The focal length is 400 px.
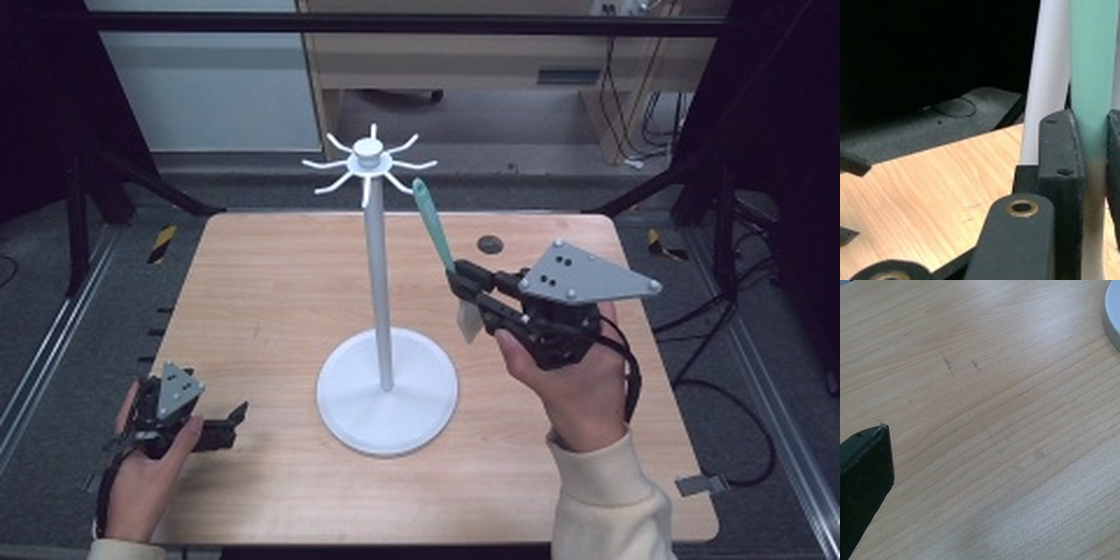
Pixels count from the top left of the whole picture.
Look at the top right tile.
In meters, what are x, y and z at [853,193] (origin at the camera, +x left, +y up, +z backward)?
(0.163, -0.070, -0.578)

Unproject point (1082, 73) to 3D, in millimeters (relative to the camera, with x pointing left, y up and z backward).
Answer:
(-23, 15, -90)

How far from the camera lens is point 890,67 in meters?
1.67

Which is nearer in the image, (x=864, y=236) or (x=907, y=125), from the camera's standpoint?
(x=864, y=236)

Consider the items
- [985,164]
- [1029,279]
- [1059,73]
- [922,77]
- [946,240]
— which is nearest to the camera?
[1029,279]

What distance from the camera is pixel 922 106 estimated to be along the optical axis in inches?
73.42

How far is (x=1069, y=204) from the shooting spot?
7.6 centimetres

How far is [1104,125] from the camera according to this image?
0.10m

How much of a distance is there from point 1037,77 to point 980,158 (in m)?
0.47

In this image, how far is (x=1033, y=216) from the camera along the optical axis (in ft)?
0.22

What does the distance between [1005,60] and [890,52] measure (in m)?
0.56

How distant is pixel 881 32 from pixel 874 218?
1163mm

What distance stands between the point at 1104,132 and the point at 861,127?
1743mm

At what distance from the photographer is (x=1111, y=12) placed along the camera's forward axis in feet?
0.26

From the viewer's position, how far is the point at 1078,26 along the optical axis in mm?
84

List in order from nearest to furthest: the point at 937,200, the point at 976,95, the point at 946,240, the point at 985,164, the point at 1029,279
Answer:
the point at 1029,279 → the point at 946,240 → the point at 937,200 → the point at 985,164 → the point at 976,95

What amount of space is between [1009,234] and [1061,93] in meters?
0.13

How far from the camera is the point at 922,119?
6.354 feet

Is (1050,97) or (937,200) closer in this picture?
(1050,97)

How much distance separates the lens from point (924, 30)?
1645 mm

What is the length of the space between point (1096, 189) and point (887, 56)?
161.2 cm

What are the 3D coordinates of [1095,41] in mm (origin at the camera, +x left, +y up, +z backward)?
(-25, 21, -84)

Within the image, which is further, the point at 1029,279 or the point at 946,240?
the point at 946,240
